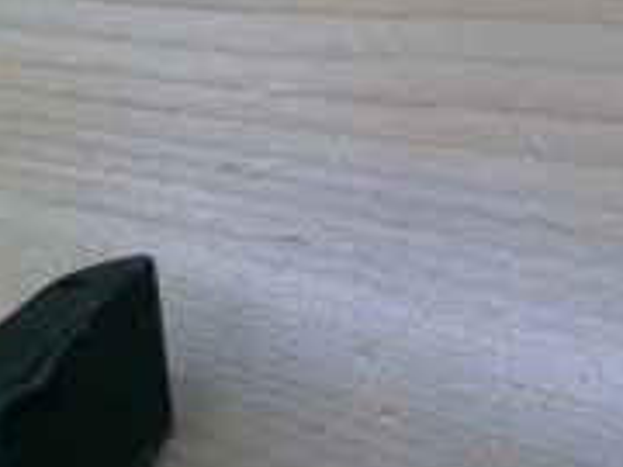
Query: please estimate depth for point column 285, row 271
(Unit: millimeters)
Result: 111 mm
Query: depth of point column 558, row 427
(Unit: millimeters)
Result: 94 mm
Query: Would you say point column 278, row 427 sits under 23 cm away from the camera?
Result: yes
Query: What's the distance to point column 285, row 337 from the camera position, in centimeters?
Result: 10.6 cm
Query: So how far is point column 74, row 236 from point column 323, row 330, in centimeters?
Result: 4.1 cm
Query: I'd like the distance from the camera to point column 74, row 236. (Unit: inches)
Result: 4.7 in
